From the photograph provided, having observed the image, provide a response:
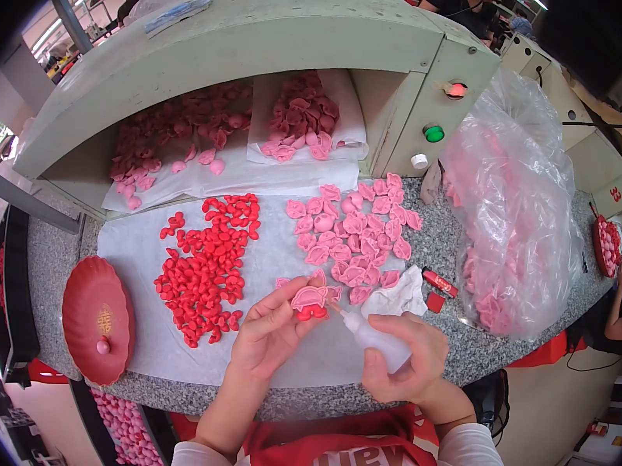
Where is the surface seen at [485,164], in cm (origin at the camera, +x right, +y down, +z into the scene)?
(23.8, -10.0, 25.4)

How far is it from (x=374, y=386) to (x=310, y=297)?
0.109 m

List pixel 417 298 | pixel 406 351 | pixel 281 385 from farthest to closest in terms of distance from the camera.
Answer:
pixel 417 298 > pixel 281 385 > pixel 406 351

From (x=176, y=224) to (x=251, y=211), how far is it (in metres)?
0.140

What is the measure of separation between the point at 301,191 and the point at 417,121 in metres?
0.213

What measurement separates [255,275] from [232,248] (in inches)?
2.19

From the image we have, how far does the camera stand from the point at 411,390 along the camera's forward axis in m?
0.156

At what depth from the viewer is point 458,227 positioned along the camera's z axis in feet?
1.240

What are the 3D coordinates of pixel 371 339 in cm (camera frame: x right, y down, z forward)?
(5.0, 8.7, 17.7)

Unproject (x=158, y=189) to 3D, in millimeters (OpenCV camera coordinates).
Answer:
(-289, -89, 381)

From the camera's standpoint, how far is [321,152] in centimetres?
38.8

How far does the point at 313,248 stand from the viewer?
0.349 m

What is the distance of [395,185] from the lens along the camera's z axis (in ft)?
1.285

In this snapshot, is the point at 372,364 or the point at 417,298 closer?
the point at 372,364

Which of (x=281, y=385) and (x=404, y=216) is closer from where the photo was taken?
(x=281, y=385)

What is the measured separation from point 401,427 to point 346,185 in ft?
1.602

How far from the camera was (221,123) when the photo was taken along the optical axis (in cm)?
42.1

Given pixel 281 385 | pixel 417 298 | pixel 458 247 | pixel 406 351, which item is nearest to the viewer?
pixel 406 351

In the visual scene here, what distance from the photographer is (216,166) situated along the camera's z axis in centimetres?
38.6

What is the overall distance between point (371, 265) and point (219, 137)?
1.146 feet

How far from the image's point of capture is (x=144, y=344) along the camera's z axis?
30.7 cm

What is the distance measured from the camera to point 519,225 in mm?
345

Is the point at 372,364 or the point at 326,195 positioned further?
the point at 326,195
